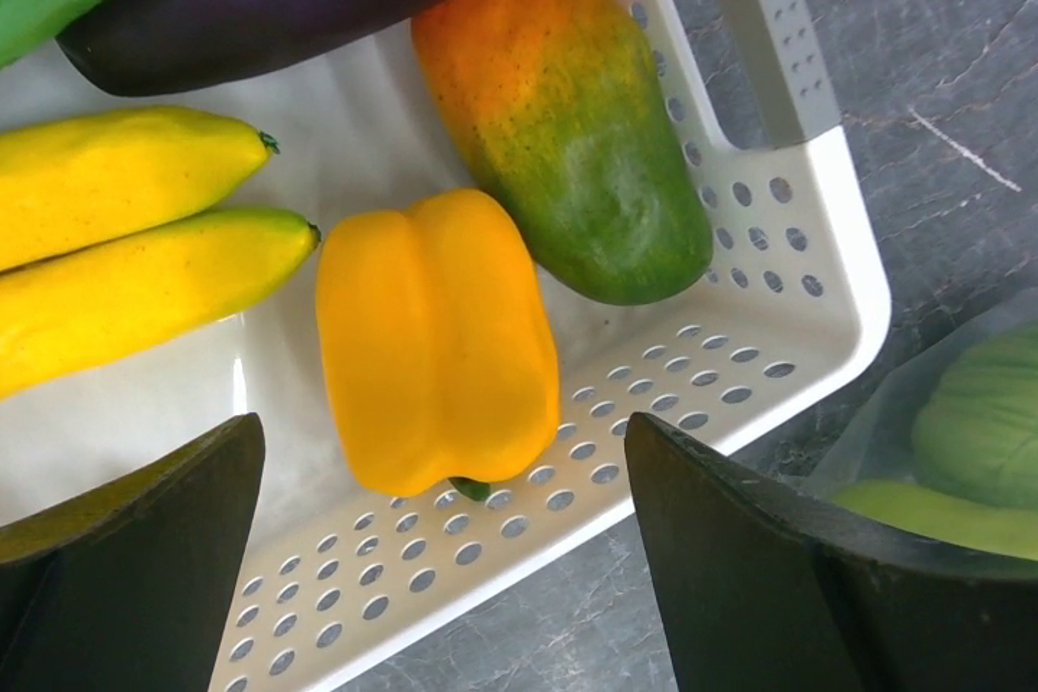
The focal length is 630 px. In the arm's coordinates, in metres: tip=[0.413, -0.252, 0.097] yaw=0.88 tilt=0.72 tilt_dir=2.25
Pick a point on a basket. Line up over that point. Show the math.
Basket: pixel (368, 565)
Where the gripper would land: (436, 411)
Offset right in the image ≈ -0.018 m
Offset up in the image ≈ -0.052 m
Image right, in the arm's axes = (cos(yaw), sin(yaw)) = (cos(0.88), sin(0.88)) = (0.637, 0.771)
Image up, in the arm's axes = (-sin(yaw), cos(yaw)) = (-0.771, 0.637)
Move = offset right × image right + offset up × image up = -0.018 × (0.637, 0.771) + (-0.052) × (-0.771, 0.637) = (0.029, -0.047) m
Goal = tip + move = (0.413, -0.252) + (0.029, -0.047) = (0.442, -0.299) m
Distance to move = √(0.029² + (-0.047)²) = 0.055 m
Lined up already (within 0.02 m)? 0.055 ≥ 0.02, so no
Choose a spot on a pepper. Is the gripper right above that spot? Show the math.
Pepper: pixel (436, 335)
Where the gripper would land: (436, 411)
Offset right in the image ≈ 0.000 m
Offset up in the image ≈ 0.020 m
Image right, in the arm's axes = (cos(yaw), sin(yaw)) = (cos(0.88), sin(0.88)) = (0.637, 0.771)
Image up, in the arm's axes = (-sin(yaw), cos(yaw)) = (-0.771, 0.637)
Move = offset right × image right + offset up × image up = 0.000 × (0.637, 0.771) + 0.020 × (-0.771, 0.637) = (-0.015, 0.013) m
Goal = tip + move = (0.413, -0.252) + (-0.015, 0.013) = (0.398, -0.239) m
Distance to move = √((-0.015)² + 0.013²) = 0.01985 m
Lined up (within 0.02 m)? 0.01985 < 0.02, so yes
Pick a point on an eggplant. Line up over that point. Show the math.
Eggplant: pixel (147, 46)
Where the gripper would land: (436, 411)
Offset right in the image ≈ -0.069 m
Offset up in the image ≈ 0.092 m
Image right, in the arm's axes = (cos(yaw), sin(yaw)) = (cos(0.88), sin(0.88)) = (0.637, 0.771)
Image up, in the arm's axes = (-sin(yaw), cos(yaw)) = (-0.771, 0.637)
Move = offset right × image right + offset up × image up = -0.069 × (0.637, 0.771) + 0.092 × (-0.771, 0.637) = (-0.115, 0.005) m
Goal = tip + move = (0.413, -0.252) + (-0.115, 0.005) = (0.298, -0.247) m
Distance to move = √((-0.115)² + 0.005²) = 0.115 m
Lined up already (within 0.02 m)? 0.115 ≥ 0.02, so no
